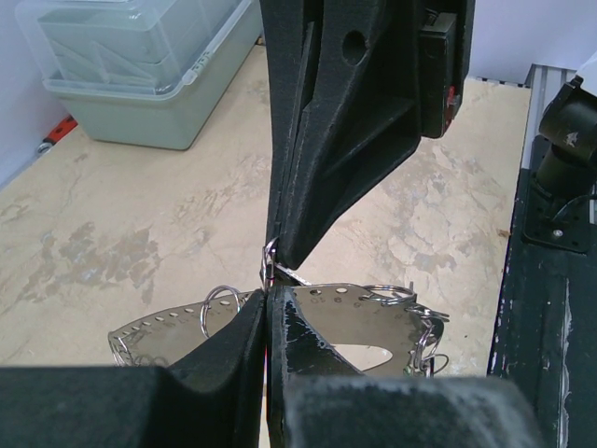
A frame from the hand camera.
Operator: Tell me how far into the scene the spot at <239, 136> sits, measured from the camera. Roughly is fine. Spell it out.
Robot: Sixty-four centimetres.
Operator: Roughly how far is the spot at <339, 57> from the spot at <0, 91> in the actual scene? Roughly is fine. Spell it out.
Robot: Sixty-nine centimetres.
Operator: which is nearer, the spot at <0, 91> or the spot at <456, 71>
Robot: The spot at <456, 71>.
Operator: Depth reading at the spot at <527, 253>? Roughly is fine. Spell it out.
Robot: Forty-seven centimetres.
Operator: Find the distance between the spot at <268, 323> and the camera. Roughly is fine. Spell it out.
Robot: Twelve centimetres.
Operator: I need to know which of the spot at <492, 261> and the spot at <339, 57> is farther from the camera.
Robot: The spot at <492, 261>.
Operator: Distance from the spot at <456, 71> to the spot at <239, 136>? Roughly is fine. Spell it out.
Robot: Fifty-two centimetres.
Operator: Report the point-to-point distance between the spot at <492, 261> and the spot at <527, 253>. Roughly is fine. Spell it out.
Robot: Four centimetres.
